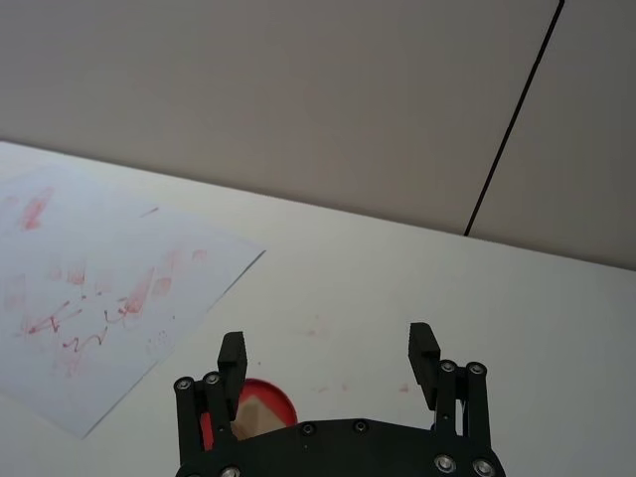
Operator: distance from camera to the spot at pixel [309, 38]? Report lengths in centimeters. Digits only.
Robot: 36.5
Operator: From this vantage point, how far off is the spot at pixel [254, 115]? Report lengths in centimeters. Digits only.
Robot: 42.0
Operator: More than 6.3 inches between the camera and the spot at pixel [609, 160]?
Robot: Yep.
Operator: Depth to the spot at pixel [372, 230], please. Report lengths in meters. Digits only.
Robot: 0.438
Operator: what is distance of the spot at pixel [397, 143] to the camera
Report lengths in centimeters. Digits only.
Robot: 41.7
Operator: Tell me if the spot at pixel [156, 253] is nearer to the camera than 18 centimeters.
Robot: Nope.
